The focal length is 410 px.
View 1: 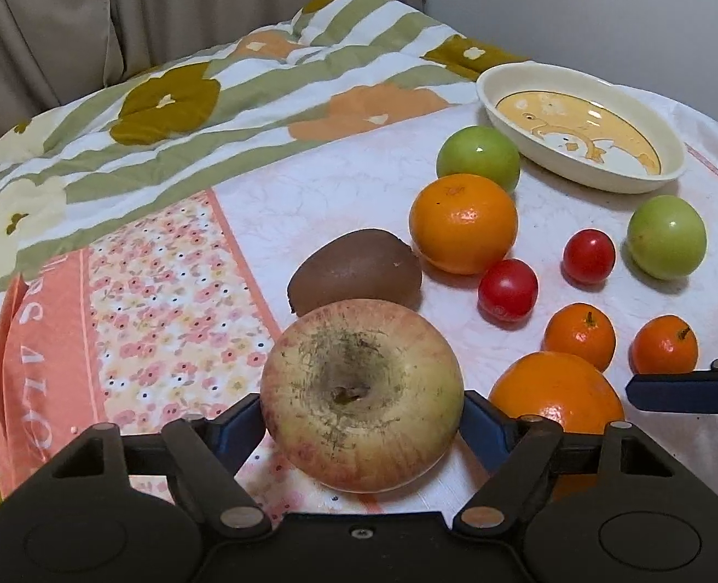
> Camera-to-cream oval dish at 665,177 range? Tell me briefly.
Looks like 22.7 centimeters.
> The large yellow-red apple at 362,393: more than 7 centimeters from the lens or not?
yes
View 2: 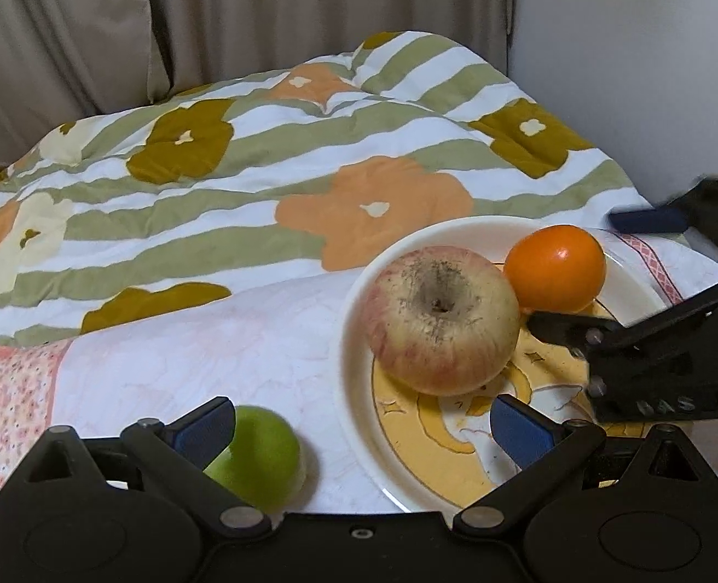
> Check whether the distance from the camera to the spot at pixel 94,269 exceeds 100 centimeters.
no
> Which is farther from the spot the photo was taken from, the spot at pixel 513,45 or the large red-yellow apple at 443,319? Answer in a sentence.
The spot at pixel 513,45 is further away.
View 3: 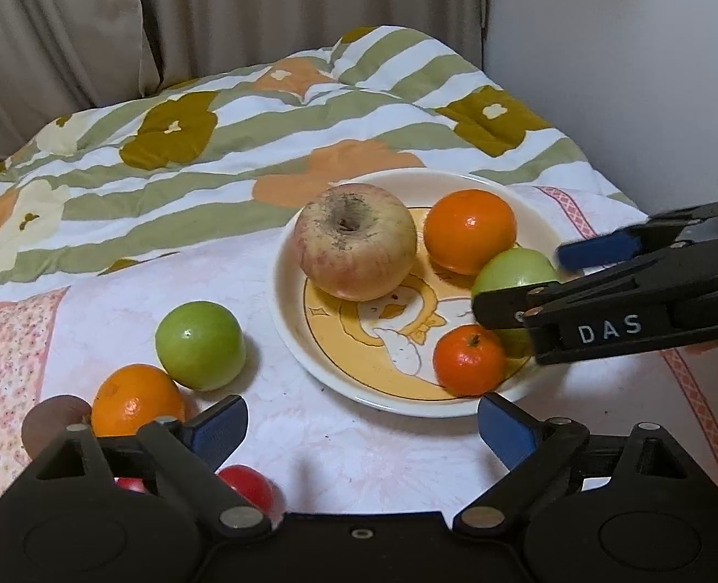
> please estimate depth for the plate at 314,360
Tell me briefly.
About 20.7 centimeters from the camera.
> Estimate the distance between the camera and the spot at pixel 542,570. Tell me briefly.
Roughly 4.4 centimeters from the viewpoint.
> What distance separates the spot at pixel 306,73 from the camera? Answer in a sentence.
The depth is 95.8 centimeters.
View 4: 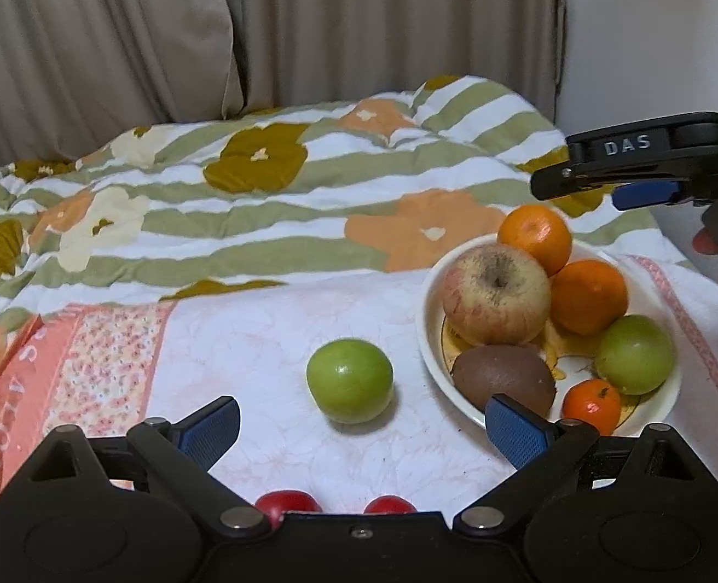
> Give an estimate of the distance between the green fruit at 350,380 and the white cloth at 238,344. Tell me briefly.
Close to 11.9 centimeters.
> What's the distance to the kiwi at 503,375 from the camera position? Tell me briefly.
Approximately 21.9 centimeters.
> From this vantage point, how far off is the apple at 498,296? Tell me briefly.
Somewhere near 23.6 centimeters.
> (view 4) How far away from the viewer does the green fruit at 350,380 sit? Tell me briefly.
About 22.5 centimeters from the camera.
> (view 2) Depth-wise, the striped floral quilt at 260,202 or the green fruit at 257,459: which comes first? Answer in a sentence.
The nearer one is the green fruit.
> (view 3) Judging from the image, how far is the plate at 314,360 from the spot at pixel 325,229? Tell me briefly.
About 7.2 centimeters, straight-line.
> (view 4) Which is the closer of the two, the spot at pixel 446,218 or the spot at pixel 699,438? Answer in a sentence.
The nearer one is the spot at pixel 699,438.
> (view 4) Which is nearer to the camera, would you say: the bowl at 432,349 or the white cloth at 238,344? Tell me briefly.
Looks like the bowl.
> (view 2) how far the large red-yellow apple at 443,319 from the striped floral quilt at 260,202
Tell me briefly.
Somewhere around 50.9 centimeters.
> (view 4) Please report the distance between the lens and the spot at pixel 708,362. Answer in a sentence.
The depth is 24.6 centimeters.
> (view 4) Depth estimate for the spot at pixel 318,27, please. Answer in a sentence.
That's 103.9 centimeters.
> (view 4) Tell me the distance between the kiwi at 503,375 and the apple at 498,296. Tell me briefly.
Straight line: 4.8 centimeters.
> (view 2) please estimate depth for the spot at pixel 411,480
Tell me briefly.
Maybe 17.1 centimeters.
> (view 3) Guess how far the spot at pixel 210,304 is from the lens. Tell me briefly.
About 22.1 centimeters.
